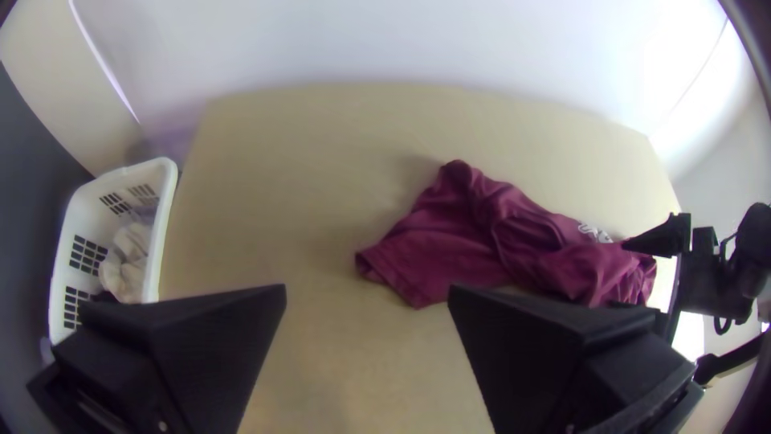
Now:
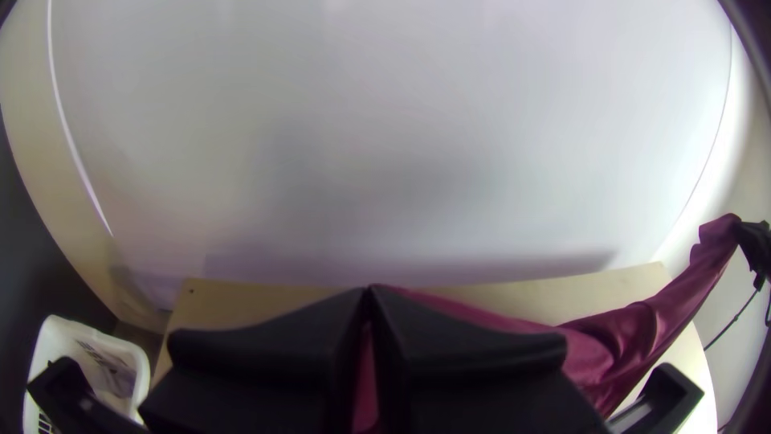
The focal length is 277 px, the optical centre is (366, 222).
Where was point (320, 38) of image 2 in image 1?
out of view
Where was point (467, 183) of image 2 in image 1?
[447, 12]
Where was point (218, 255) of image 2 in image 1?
[235, 90]
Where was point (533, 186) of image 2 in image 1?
[508, 23]
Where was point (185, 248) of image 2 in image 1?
[205, 92]
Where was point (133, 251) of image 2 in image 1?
[154, 114]
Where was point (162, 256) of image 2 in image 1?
[182, 108]
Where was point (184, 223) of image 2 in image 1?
[205, 66]
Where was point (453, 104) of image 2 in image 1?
out of view
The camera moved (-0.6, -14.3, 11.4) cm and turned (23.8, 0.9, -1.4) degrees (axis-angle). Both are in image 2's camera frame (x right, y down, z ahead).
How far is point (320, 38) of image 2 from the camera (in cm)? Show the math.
Match in image 1: out of view, so can't triangulate
Estimated depth ≈ 27.8 cm
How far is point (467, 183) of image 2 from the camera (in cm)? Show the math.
Match in image 1: (447, 12)
Lens distortion: too large to triangulate
Estimated depth ≈ 43.2 cm
